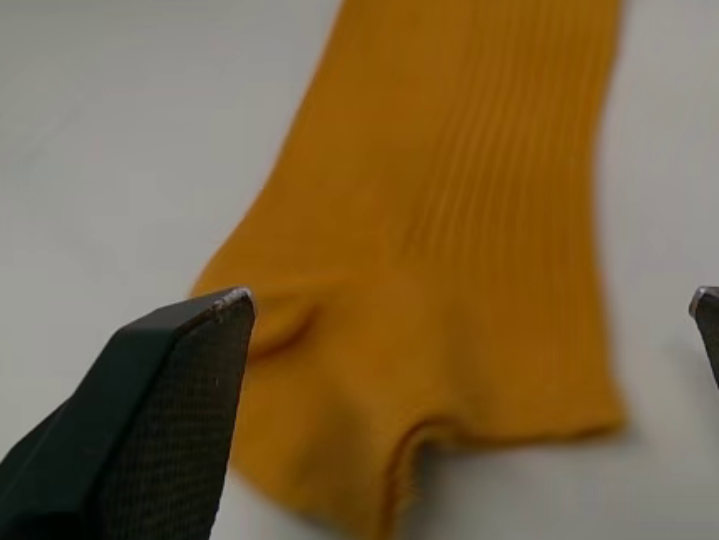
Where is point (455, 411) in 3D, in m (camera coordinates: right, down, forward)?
(0.017, 0.025, 0.115)

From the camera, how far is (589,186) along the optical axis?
14.8 centimetres

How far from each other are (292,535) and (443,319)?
4.7cm

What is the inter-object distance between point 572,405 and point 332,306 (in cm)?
5.1

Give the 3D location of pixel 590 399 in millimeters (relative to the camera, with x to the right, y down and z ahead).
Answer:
(41, 23, 115)

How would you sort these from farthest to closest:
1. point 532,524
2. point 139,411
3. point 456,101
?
1. point 456,101
2. point 532,524
3. point 139,411

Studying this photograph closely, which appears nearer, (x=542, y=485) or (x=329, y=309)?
(x=542, y=485)

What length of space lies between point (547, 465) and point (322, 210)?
7.5cm

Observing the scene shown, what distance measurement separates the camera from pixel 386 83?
0.575 ft

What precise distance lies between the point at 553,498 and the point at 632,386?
2.5 cm

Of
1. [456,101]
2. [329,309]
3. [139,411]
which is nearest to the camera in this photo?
[139,411]

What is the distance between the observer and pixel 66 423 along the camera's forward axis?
0.217 feet

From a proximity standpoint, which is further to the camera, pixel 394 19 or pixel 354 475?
pixel 394 19

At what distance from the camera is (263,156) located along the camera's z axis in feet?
0.564

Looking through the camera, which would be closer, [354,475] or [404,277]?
[354,475]

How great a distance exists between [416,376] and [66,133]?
13.1cm

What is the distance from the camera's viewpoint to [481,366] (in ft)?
0.403

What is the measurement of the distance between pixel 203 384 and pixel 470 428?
0.052m

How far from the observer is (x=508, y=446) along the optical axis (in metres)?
0.116

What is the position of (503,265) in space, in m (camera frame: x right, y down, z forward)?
(0.031, -0.001, 0.138)

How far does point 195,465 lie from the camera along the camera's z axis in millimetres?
80

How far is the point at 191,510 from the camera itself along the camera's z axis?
79 mm

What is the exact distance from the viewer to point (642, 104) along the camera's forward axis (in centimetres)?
15.8
